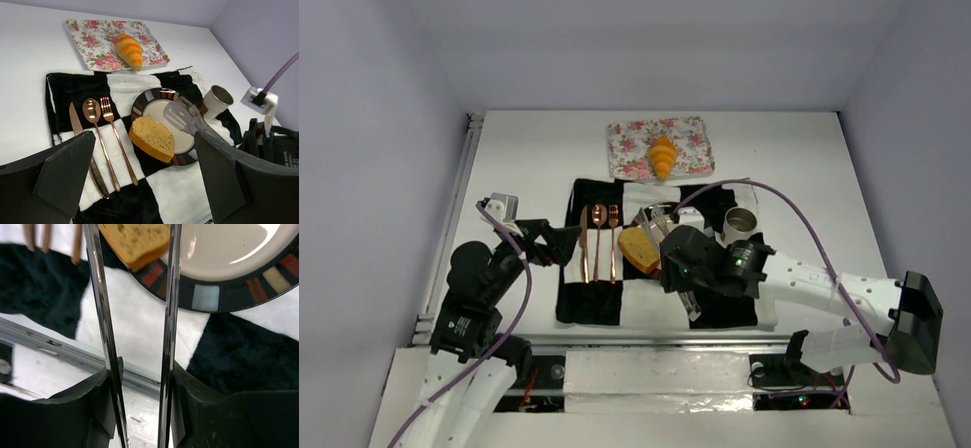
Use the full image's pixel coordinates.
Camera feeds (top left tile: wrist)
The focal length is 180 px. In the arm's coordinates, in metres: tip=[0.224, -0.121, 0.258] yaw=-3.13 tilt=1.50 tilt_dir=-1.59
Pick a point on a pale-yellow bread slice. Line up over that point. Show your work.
Pale-yellow bread slice: at (152, 138)
Spot straight below the gripper: (96, 192)
Gap right in the picture ≈ 0.093 m
Gap up in the picture ≈ 0.110 m
Picture right, in the arm's axes = (cos(yaw), sin(yaw)) = (cos(-3.13), sin(-3.13)) = (-1.000, -0.012)
Picture up, in the arm's axes = (-sin(yaw), cos(yaw)) = (0.012, -1.000)
Move = gap right · picture right + gap up · picture up = 0.093 · (-1.000, -0.012) + 0.110 · (0.012, -1.000) = (-0.092, -0.111) m
Goal = tip + move = (0.224, -0.121) + (-0.092, -0.111) = (0.132, -0.232) m
Distance to move = √((-0.092)² + (-0.111)²) = 0.144 m
Lined up already (within 0.02 m)? 0.144 ≥ 0.02, so no
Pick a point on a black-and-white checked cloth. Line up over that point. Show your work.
Black-and-white checked cloth: at (187, 195)
Spot straight below the gripper: (96, 192)
Gap right in the picture ≈ 0.197 m
Gap up in the picture ≈ 0.008 m
Picture right, in the arm's axes = (cos(yaw), sin(yaw)) = (cos(-3.13), sin(-3.13)) = (-1.000, -0.012)
Picture up, in the arm's axes = (-sin(yaw), cos(yaw)) = (0.012, -1.000)
Move = gap right · picture right + gap up · picture up = 0.197 · (-1.000, -0.012) + 0.008 · (0.012, -1.000) = (-0.197, -0.010) m
Goal = tip + move = (0.224, -0.121) + (-0.197, -0.010) = (0.027, -0.131) m
Distance to move = √((-0.197)² + (-0.010)²) = 0.197 m
Lined up already (within 0.02 m)? 0.197 ≥ 0.02, so no
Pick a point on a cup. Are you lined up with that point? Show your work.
Cup: at (216, 101)
Spot straight below the gripper: (96, 192)
Gap right in the picture ≈ 0.275 m
Gap up in the picture ≈ 0.244 m
Picture right, in the arm's axes = (cos(yaw), sin(yaw)) = (cos(-3.13), sin(-3.13)) = (-1.000, -0.012)
Picture up, in the arm's axes = (-sin(yaw), cos(yaw)) = (0.012, -1.000)
Move = gap right · picture right + gap up · picture up = 0.275 · (-1.000, -0.012) + 0.244 · (0.012, -1.000) = (-0.272, -0.247) m
Goal = tip + move = (0.224, -0.121) + (-0.272, -0.247) = (-0.048, -0.368) m
Distance to move = √((-0.272)² + (-0.247)²) = 0.367 m
Lined up (within 0.02 m)? 0.367 ≥ 0.02, so no
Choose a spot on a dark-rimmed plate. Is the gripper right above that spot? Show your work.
Dark-rimmed plate: at (140, 101)
Spot straight below the gripper: (96, 192)
Gap right in the picture ≈ 0.072 m
Gap up in the picture ≈ 0.223 m
Picture right, in the arm's axes = (cos(yaw), sin(yaw)) = (cos(-3.13), sin(-3.13)) = (-1.000, -0.012)
Picture up, in the arm's axes = (-sin(yaw), cos(yaw)) = (0.012, -1.000)
Move = gap right · picture right + gap up · picture up = 0.072 · (-1.000, -0.012) + 0.223 · (0.012, -1.000) = (-0.069, -0.224) m
Goal = tip + move = (0.224, -0.121) + (-0.069, -0.224) = (0.155, -0.345) m
Distance to move = √((-0.069)² + (-0.224)²) = 0.234 m
Lined up (within 0.02 m)? 0.234 ≥ 0.02, so no
